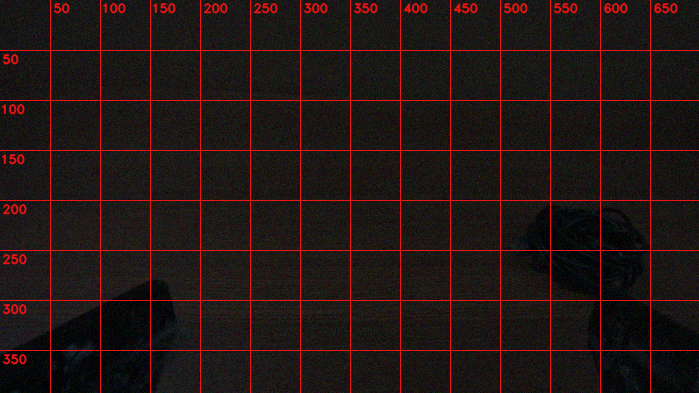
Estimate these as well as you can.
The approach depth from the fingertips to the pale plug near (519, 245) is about 0.228 m.
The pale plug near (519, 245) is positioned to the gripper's right.
